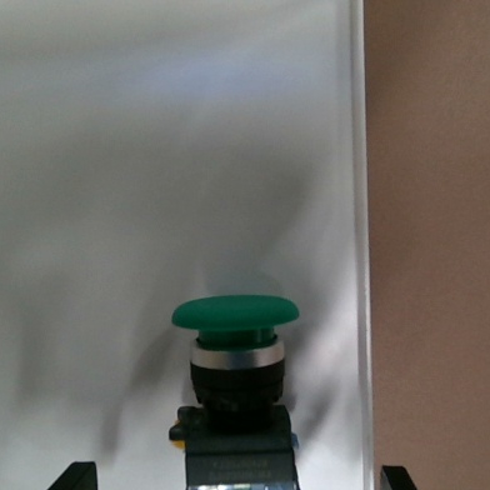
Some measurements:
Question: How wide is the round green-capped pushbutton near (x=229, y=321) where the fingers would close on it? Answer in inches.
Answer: 0.7 inches

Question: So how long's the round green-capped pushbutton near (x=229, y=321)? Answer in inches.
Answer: 1.4 inches

